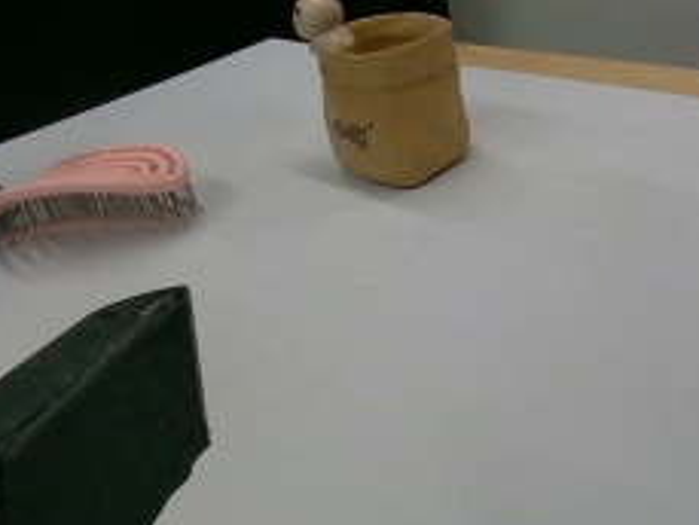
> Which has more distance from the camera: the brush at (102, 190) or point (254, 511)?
brush at (102, 190)
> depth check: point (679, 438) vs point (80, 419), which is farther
point (679, 438)
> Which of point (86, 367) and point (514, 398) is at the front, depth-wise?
point (86, 367)
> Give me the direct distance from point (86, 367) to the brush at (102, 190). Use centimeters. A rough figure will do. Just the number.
34
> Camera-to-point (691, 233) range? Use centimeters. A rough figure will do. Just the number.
27
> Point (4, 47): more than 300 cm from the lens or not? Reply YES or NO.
NO
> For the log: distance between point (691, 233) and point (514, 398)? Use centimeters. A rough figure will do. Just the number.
12
